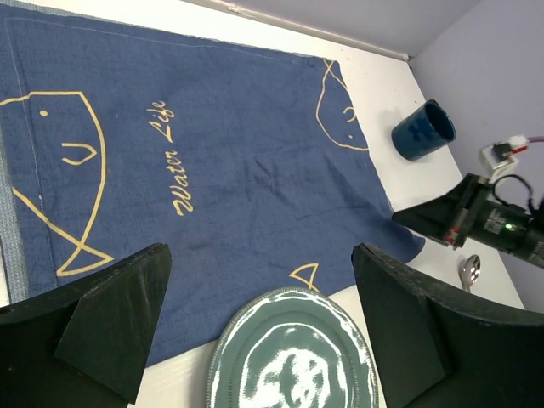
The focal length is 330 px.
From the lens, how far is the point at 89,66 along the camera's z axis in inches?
15.04

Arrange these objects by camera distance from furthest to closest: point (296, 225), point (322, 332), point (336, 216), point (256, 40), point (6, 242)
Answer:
point (256, 40) → point (336, 216) → point (296, 225) → point (322, 332) → point (6, 242)

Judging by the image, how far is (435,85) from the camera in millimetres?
863

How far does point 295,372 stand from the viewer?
0.37 meters

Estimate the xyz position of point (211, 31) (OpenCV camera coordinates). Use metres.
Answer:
(-0.099, -0.278, 0.516)

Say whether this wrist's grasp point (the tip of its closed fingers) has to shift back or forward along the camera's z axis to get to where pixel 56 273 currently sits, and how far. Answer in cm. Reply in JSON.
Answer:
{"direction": "forward", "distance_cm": 13.9}

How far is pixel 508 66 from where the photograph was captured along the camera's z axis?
72.9cm

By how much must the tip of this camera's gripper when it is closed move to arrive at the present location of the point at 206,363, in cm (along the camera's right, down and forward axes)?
(-6.3, 13.9, 18.2)

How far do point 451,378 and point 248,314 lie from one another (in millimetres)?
307

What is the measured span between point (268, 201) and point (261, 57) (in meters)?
0.26

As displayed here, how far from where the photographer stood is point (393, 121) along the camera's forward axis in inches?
27.51

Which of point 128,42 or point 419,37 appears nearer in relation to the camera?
point 128,42

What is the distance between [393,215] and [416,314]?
0.43 meters

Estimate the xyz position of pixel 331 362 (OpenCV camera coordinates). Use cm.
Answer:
(7.0, 18.6, 40.1)

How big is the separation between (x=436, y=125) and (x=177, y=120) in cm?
51.1

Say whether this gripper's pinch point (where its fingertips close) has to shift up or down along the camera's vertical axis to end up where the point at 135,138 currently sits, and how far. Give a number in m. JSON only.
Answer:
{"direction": "up", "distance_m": 0.096}

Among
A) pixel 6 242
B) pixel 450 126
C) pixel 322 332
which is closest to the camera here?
pixel 6 242

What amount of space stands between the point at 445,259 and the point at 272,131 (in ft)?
1.32

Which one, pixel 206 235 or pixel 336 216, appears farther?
pixel 336 216

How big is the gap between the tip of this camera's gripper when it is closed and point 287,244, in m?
0.29

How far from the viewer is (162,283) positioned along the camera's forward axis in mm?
138

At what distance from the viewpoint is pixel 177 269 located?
0.35 metres

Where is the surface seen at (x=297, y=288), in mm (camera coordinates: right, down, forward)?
(28, 96, 403)

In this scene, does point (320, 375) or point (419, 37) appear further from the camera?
point (419, 37)

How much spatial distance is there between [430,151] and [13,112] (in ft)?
2.11

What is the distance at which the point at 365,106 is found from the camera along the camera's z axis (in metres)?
0.66

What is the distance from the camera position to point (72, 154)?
334 millimetres
